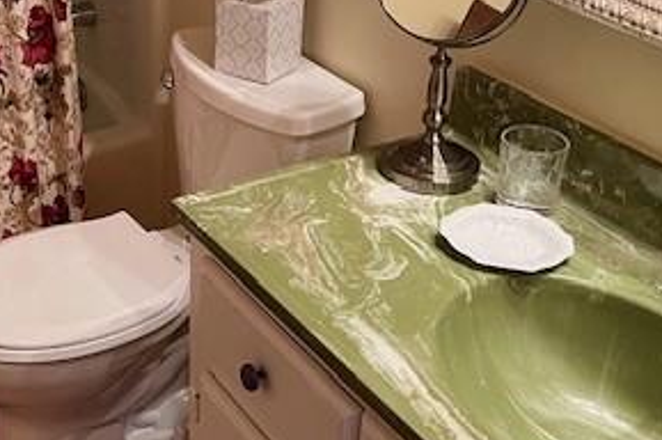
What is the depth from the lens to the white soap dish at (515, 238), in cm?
130.1
